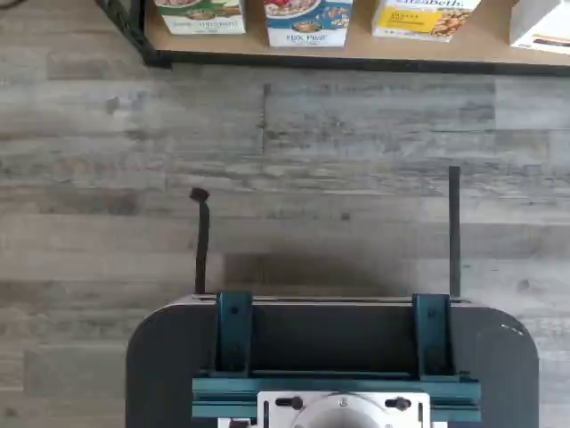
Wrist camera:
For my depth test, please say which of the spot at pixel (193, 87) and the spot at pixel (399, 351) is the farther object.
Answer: spot at pixel (193, 87)
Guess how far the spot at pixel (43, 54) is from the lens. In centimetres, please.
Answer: 100.3
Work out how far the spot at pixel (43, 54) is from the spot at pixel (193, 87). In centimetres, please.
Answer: 28.7
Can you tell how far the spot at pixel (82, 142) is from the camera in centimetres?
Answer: 99.9
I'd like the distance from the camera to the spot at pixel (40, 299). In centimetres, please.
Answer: 99.5
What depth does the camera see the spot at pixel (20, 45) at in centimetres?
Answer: 100.4
